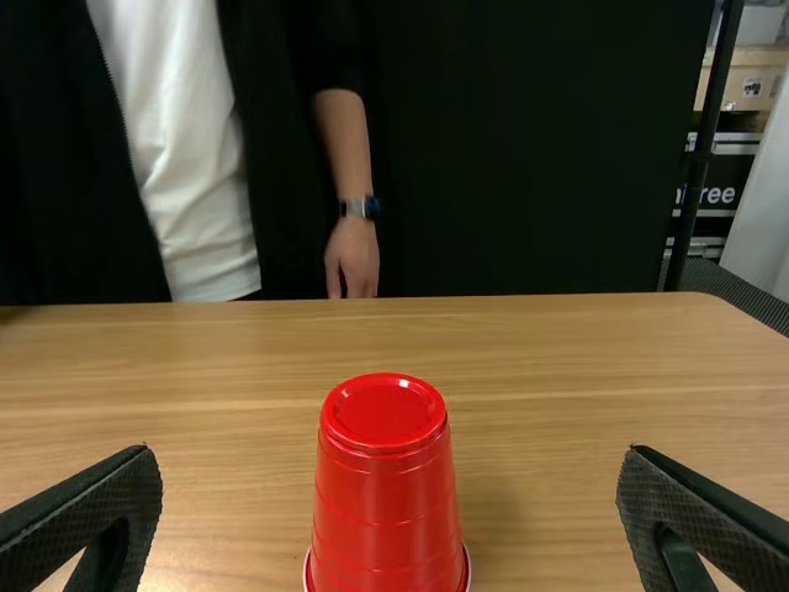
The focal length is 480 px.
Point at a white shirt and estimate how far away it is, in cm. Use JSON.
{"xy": [160, 43], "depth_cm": 55.0}
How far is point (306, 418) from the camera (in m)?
0.411
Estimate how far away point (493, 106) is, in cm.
73.2
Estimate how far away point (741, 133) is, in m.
1.915
